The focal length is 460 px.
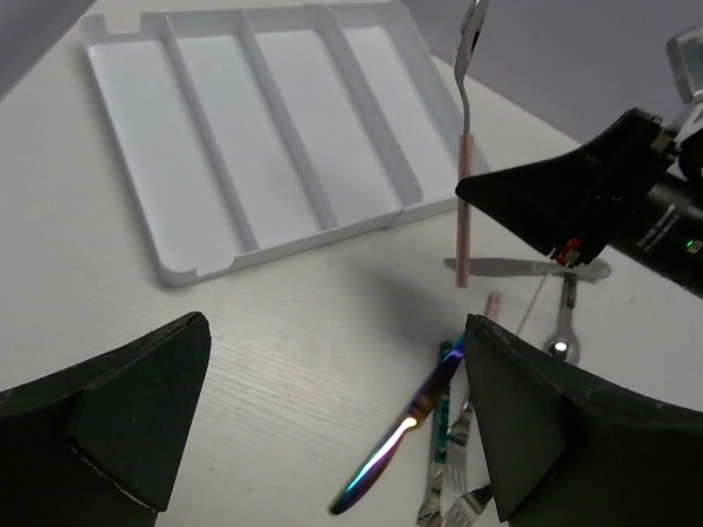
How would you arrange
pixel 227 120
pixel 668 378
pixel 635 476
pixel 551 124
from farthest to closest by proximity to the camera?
pixel 551 124 > pixel 668 378 > pixel 227 120 > pixel 635 476

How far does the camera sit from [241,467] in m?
0.36

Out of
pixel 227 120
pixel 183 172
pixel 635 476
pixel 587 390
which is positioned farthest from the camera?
pixel 227 120

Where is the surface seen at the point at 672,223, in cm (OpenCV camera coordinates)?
(19.0, -2.3, 26.9)

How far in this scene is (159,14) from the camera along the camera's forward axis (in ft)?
1.47

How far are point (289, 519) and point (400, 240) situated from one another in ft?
0.93

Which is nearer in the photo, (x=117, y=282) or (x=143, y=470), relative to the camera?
(x=143, y=470)

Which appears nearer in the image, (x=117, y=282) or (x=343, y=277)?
(x=117, y=282)

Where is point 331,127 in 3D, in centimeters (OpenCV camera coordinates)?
(-2.2, -14.8, 50.5)

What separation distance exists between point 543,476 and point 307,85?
0.50 m

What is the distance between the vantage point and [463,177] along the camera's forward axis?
354 mm

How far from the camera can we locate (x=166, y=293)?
1.268ft

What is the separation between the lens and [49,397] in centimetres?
7.8

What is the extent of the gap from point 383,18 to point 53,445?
0.62m

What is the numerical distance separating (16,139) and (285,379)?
308 millimetres

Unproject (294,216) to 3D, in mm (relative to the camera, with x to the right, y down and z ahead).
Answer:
(-56, -45, 450)

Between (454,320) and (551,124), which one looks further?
(551,124)

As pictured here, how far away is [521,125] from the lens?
63.1cm

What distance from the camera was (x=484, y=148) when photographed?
1.933ft

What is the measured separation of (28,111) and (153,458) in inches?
16.43

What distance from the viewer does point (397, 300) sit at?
1.518 feet

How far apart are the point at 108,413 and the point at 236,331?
0.31m

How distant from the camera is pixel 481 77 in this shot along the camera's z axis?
629 mm
